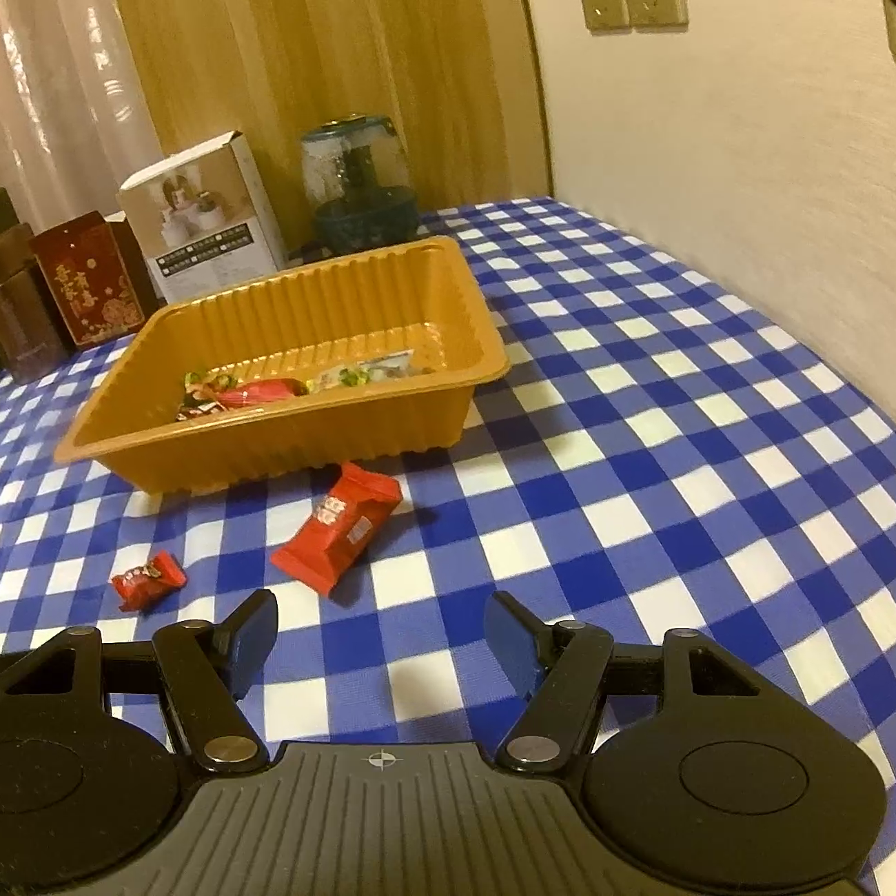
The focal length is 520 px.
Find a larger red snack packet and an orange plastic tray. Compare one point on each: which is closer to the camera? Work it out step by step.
Larger red snack packet: pixel (346, 521), depth ≈ 24.2 cm
Orange plastic tray: pixel (304, 322), depth ≈ 42.3 cm
Compare the depths: 24.2 < 42.3
Answer: larger red snack packet
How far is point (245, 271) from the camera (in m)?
0.527
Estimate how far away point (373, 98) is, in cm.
53.1
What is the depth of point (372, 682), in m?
0.206
